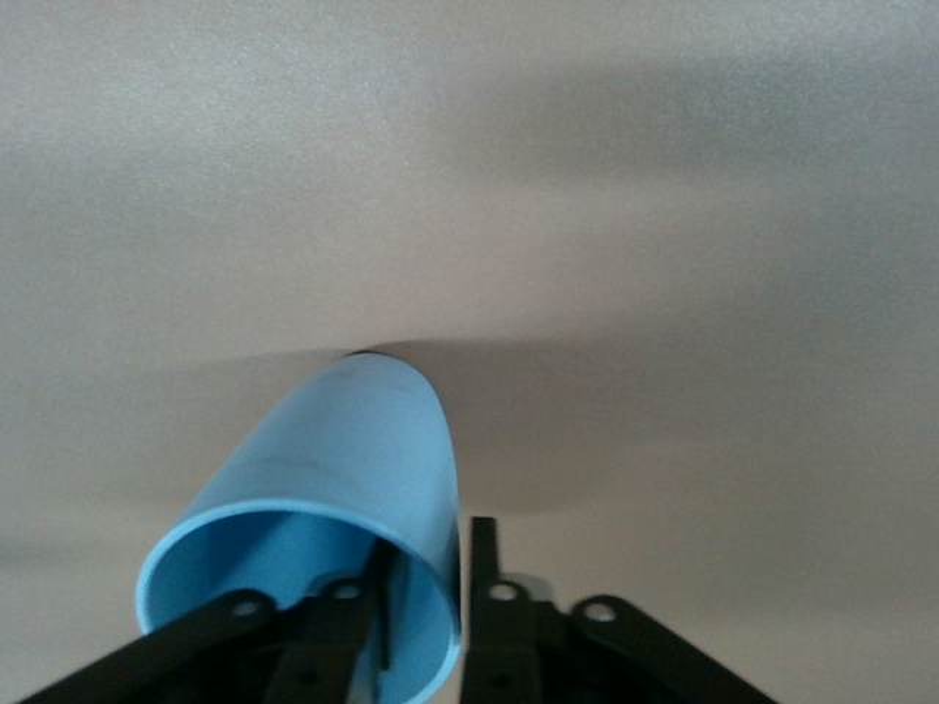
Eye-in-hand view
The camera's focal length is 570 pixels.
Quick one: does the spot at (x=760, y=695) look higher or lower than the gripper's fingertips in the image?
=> lower
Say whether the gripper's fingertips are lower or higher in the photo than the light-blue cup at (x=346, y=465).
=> lower
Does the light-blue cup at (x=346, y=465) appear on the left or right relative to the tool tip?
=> left
